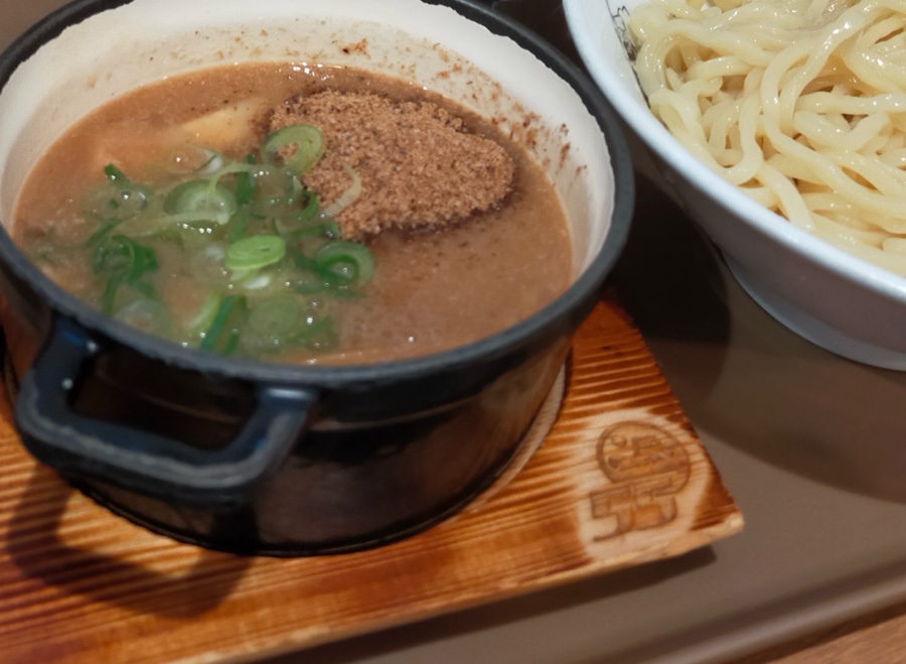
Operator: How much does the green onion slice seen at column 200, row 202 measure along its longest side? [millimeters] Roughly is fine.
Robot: About 17 mm.
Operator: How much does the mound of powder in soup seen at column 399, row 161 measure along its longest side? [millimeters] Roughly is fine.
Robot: About 64 mm.
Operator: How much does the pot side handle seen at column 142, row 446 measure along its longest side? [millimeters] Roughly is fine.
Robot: About 48 mm.
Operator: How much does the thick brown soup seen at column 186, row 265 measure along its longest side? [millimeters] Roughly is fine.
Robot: About 130 mm.
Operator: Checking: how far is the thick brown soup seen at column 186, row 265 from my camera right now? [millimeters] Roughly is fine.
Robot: About 290 mm.
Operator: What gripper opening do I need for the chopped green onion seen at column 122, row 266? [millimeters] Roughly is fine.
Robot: About 15 mm.
